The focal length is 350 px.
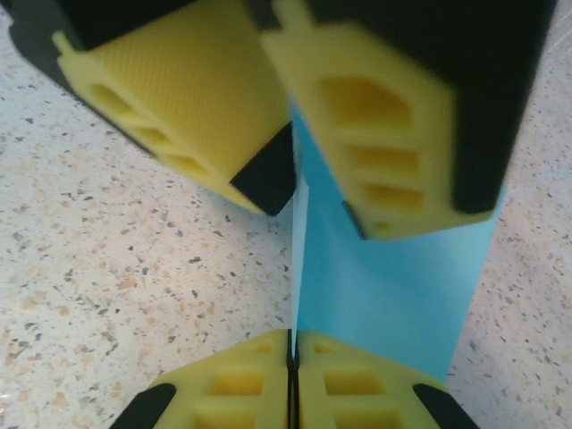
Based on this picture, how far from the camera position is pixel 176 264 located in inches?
5.08

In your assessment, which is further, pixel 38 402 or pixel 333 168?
pixel 38 402

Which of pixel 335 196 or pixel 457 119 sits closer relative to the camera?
pixel 457 119

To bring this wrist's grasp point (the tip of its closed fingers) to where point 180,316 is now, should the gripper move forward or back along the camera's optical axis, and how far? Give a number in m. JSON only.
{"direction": "forward", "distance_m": 0.028}

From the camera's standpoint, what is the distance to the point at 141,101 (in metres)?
0.063

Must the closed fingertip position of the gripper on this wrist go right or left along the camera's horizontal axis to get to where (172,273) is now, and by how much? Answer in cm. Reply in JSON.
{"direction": "left", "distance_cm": 4.3}

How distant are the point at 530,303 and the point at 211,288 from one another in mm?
155

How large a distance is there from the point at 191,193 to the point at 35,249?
0.057 m

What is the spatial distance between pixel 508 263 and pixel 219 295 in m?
0.148

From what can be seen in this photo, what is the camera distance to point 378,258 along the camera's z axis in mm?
151

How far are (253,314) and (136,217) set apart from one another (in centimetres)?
5.7

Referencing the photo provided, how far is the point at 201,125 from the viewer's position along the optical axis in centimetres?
7.5

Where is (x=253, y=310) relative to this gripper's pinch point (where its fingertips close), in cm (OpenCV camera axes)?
(-1.4, 0.0, 3.7)

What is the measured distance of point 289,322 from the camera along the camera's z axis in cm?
13.2

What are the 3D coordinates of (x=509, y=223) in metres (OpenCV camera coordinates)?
(0.123, 0.003, 0.192)

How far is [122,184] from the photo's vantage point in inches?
5.39

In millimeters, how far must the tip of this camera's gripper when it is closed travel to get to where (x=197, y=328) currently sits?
43

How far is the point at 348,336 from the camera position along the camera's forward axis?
138 mm

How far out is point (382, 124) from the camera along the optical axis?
0.149 ft

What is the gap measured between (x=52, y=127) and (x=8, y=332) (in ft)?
0.261

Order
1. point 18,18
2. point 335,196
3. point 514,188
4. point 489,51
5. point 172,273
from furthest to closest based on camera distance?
1. point 514,188
2. point 335,196
3. point 172,273
4. point 18,18
5. point 489,51

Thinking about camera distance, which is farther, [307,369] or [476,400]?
[476,400]

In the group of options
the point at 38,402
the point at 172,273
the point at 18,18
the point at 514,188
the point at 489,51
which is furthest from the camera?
the point at 514,188

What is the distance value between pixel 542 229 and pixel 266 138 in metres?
0.187

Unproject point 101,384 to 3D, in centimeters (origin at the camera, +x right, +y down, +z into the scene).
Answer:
(-5.7, 5.1, 10.6)

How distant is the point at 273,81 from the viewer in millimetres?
89

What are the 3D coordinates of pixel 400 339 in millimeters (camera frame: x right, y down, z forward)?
(47, 50, 143)
